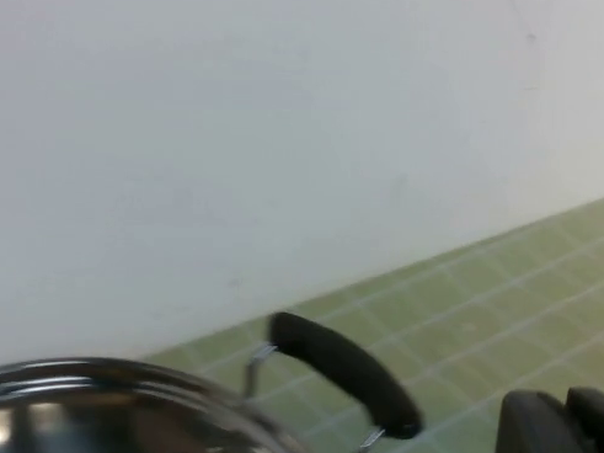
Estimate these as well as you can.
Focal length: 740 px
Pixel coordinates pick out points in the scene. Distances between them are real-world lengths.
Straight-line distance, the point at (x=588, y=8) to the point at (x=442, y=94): 147 millimetres.
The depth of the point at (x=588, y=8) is 607 millimetres.
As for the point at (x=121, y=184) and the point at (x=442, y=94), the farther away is the point at (x=442, y=94).
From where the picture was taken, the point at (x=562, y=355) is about 604 millimetres away.
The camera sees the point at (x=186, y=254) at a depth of 505 millimetres.
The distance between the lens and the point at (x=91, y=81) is 395 millimetres.
